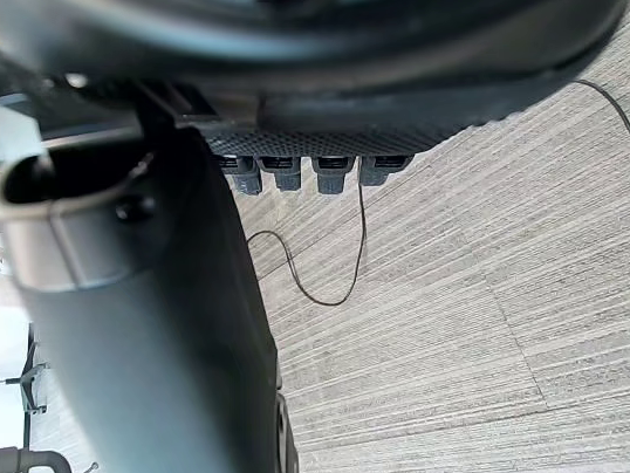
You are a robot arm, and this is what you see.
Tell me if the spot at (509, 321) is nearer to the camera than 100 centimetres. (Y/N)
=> Y
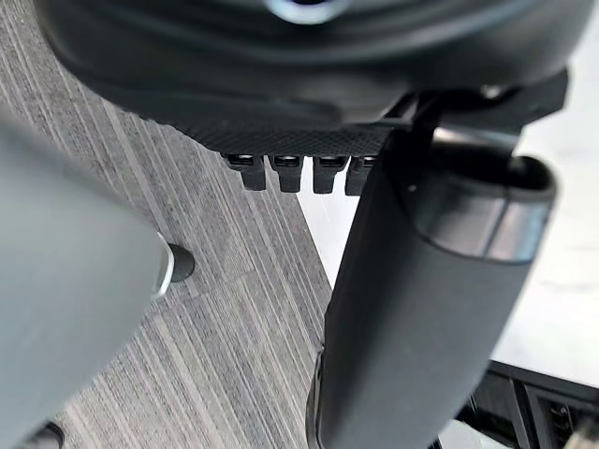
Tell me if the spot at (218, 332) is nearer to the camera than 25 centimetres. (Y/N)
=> N
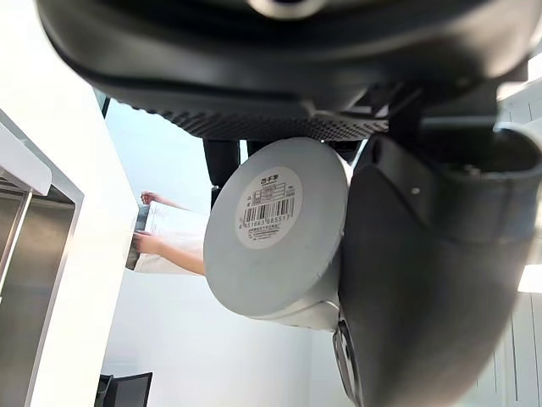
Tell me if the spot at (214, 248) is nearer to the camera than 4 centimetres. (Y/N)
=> N
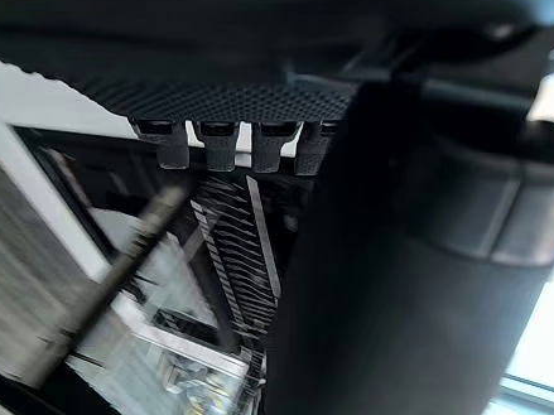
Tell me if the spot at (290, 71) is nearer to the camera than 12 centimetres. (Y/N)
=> Y
